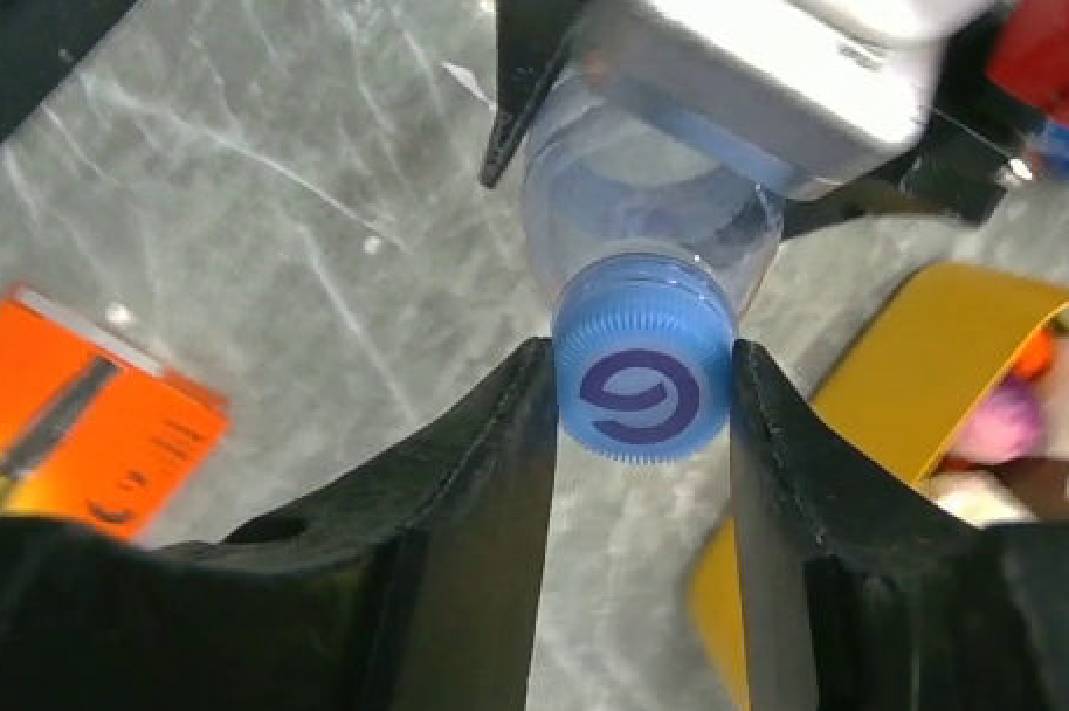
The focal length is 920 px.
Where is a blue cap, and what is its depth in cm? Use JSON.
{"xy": [644, 323], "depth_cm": 14.0}
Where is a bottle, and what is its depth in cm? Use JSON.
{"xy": [653, 242], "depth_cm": 16.9}
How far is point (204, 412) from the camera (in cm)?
38.9
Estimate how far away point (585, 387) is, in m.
0.14
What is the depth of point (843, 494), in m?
0.08
